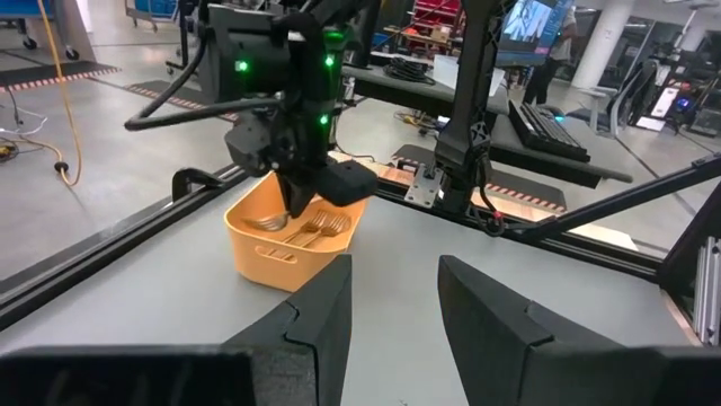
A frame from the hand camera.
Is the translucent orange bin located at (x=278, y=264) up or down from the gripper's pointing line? down
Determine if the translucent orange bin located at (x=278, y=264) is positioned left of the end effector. yes
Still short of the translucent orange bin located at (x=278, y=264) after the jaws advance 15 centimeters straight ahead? yes
